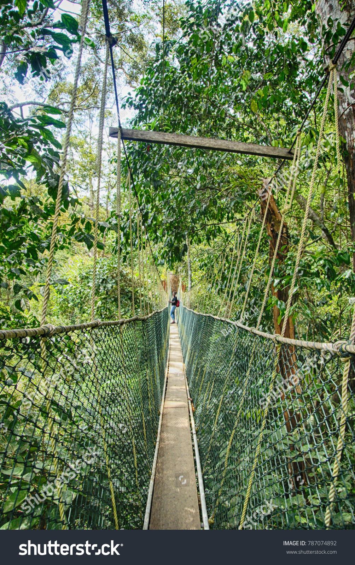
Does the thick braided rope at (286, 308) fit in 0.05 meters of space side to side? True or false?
true
